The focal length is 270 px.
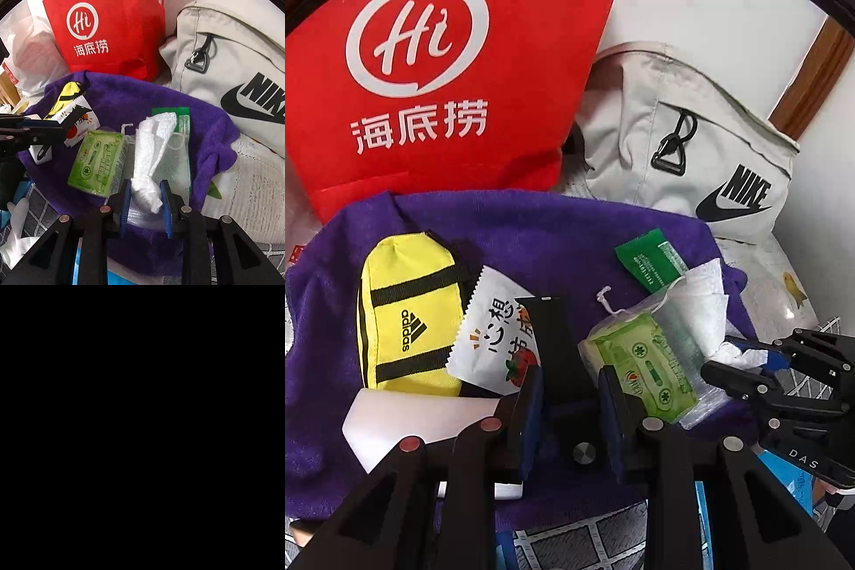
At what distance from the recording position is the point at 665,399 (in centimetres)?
14.2

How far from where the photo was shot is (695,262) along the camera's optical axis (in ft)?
0.763

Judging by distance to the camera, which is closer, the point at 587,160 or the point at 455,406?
the point at 455,406

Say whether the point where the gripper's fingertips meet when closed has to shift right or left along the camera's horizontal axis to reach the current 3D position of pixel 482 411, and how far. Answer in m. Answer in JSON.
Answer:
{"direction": "left", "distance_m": 0.037}

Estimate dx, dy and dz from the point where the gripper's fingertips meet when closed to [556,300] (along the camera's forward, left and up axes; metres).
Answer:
(0.018, 0.007, 0.036)

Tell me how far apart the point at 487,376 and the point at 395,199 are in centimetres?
14.6

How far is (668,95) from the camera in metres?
0.181

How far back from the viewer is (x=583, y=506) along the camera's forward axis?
0.104 m

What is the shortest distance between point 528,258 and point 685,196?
15.8 cm

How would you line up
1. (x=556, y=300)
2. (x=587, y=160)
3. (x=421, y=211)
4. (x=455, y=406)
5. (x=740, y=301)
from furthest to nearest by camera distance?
1. (x=587, y=160)
2. (x=740, y=301)
3. (x=421, y=211)
4. (x=556, y=300)
5. (x=455, y=406)

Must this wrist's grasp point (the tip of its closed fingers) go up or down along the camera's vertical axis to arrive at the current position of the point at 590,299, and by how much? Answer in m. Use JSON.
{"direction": "up", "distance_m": 0.033}

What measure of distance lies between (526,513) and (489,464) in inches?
2.52

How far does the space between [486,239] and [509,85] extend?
116 millimetres

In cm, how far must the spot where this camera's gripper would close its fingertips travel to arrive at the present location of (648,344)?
5.7

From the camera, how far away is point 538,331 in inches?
5.21

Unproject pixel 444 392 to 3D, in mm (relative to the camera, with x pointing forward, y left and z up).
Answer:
(115, 62, -52)

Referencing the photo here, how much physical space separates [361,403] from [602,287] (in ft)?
0.580

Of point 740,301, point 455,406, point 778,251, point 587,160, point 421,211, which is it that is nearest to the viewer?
point 455,406

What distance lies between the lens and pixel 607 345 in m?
0.153

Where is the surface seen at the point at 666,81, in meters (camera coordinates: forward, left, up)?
(0.175, -0.083, 0.179)

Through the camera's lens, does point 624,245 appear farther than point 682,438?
Yes

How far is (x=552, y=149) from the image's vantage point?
189 millimetres

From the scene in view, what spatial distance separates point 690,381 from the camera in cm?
17.6

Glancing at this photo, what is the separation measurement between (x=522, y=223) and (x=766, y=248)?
1.244ft

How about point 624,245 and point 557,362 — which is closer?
point 557,362

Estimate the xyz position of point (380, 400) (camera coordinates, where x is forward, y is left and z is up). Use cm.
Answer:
(8.8, 8.3, -4.9)

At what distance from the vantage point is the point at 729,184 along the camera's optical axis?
0.226 m
